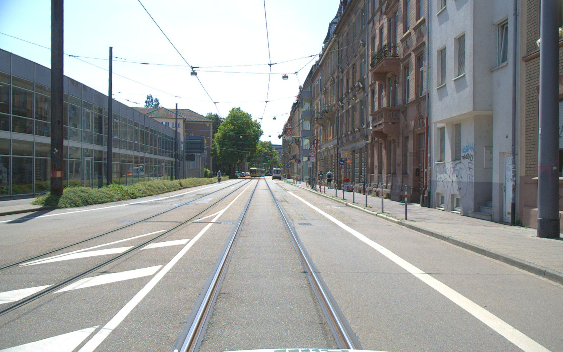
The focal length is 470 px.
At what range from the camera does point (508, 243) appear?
10.2 m

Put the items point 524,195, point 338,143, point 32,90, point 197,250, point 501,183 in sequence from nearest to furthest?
point 197,250 < point 524,195 < point 501,183 < point 32,90 < point 338,143

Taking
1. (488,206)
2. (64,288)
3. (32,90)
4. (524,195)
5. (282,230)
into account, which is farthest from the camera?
(32,90)

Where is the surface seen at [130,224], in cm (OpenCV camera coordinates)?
(-457, 143, 1389)

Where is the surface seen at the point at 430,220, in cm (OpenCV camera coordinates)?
(474, 149, 1555)

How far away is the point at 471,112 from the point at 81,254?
1286 cm

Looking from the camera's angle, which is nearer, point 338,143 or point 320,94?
point 338,143

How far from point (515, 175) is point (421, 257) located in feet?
21.5

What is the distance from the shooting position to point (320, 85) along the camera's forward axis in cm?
6193

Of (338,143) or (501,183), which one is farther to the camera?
(338,143)

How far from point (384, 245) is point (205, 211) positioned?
33.5ft

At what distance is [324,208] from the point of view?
21981mm

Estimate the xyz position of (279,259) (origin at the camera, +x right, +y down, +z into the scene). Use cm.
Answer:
(-12, 146, 838)

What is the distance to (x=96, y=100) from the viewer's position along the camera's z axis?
115 ft

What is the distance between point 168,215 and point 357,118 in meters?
23.7

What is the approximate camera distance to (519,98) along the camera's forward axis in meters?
13.9

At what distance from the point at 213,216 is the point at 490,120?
406 inches

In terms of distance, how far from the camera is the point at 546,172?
11.0 m

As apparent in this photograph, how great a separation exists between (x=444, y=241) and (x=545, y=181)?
266 centimetres

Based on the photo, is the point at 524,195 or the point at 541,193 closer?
the point at 541,193

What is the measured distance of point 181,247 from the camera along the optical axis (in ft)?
31.4

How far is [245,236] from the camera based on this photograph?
11504mm

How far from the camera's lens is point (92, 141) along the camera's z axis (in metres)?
34.4
